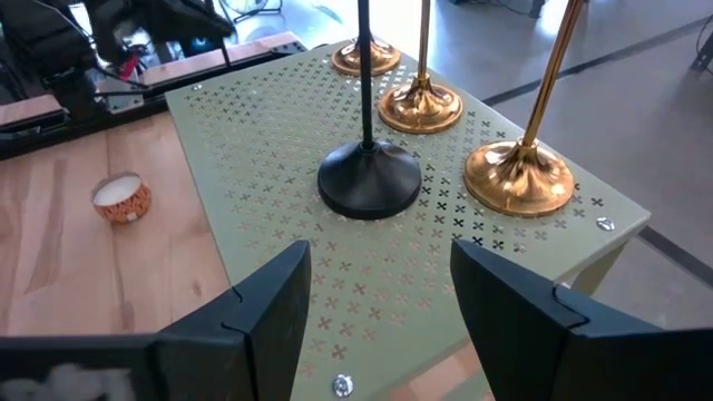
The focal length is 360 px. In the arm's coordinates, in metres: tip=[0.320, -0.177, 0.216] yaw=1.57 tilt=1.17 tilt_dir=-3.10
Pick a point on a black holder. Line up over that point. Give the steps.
Black holder: at (370, 170)
Going straight down, the gripper lands at: (394, 361)
Error right in the image ~ -0.007 m
Error up in the image ~ 0.105 m
Image right, in the arm's axes = (cos(yaw), sin(yaw)) = (cos(1.57), sin(1.57)) = (0.001, 1.000)
Image up, in the arm's axes = (-sin(yaw), cos(yaw)) = (-1.000, 0.001)
Move = error right * image right + error up * image up = -0.007 * (0.001, 1.000) + 0.105 * (-1.000, 0.001) = (-0.105, -0.007) m
New position = tip + move = (0.320, -0.177) + (-0.105, -0.007) = (0.215, -0.184) m
Length of the move = sqrt((-0.105)**2 + (-0.007)**2) = 0.105 m
Lined up to begin with (within 0.02 m)? 0.105 >= 0.02, so no
